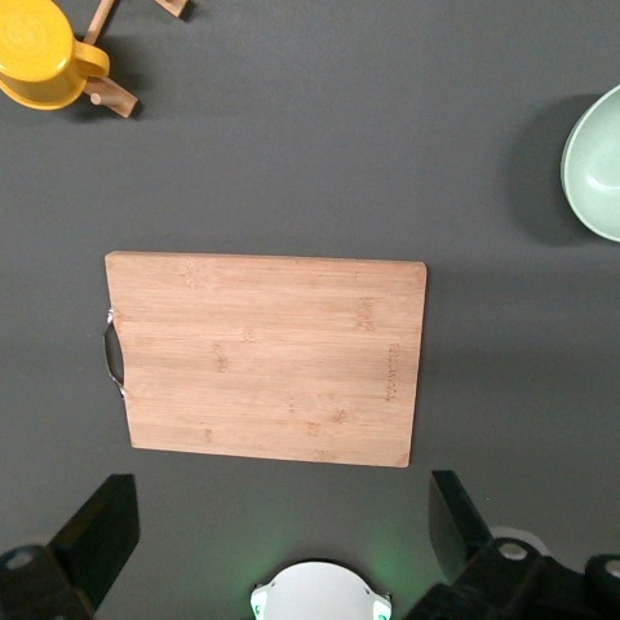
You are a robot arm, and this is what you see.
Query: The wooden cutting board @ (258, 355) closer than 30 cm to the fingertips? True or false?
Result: false
